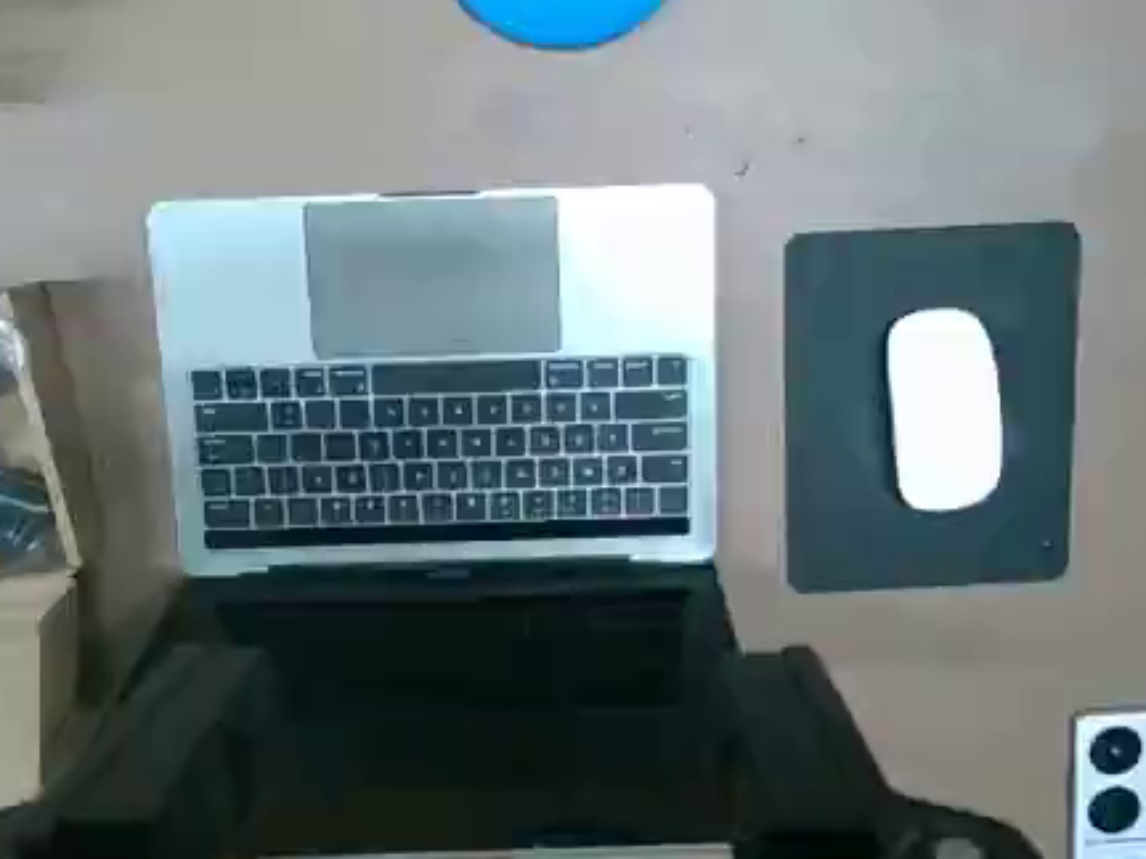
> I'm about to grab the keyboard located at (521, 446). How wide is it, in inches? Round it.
Roughly 4 in.
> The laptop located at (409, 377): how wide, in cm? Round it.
Roughly 21 cm.
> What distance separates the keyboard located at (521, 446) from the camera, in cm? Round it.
Roughly 57 cm.
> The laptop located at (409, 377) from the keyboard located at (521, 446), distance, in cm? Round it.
Roughly 7 cm.
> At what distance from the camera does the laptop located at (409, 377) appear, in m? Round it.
Roughly 0.57 m.
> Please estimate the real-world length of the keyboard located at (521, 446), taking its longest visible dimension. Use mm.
Roughly 276 mm.
